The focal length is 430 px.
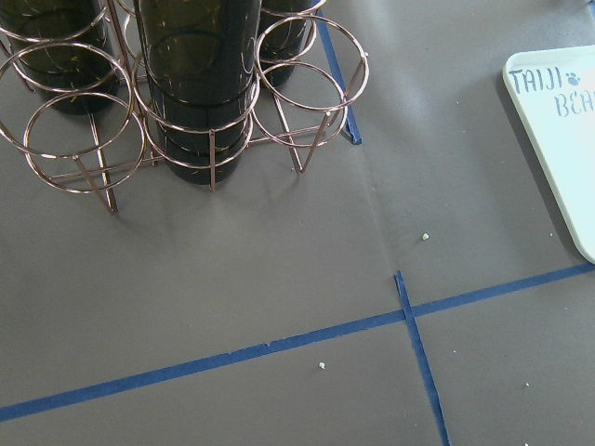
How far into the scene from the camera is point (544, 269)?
0.445m

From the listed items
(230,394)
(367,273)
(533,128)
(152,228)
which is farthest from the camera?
(533,128)

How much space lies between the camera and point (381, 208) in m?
0.429

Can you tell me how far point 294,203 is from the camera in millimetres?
412

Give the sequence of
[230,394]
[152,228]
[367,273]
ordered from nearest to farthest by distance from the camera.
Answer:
[230,394]
[152,228]
[367,273]

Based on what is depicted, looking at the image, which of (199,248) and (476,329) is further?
(476,329)

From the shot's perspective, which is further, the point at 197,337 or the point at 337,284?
the point at 337,284

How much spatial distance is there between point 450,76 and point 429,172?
12.9 cm

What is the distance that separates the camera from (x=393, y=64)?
0.486 metres

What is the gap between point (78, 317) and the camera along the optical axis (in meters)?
0.346

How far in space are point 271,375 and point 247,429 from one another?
0.045m

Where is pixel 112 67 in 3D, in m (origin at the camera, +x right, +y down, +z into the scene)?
(-0.158, -0.135, 0.368)

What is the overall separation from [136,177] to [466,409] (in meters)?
0.361

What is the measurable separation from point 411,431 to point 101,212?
0.326 meters

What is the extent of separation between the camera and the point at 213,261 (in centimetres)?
38.0

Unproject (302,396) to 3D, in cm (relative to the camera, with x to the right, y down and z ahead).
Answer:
(0.4, 14.3, 36.1)

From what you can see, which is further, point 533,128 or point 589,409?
point 533,128

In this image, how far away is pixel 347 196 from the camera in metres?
0.425

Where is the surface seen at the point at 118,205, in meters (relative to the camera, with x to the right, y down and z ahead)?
(-0.157, -0.017, 0.378)

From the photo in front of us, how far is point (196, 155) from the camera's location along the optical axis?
0.344 m

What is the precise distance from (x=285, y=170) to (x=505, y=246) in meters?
0.238

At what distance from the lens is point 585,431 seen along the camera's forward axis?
40.1 cm

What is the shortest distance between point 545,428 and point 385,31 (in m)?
0.442
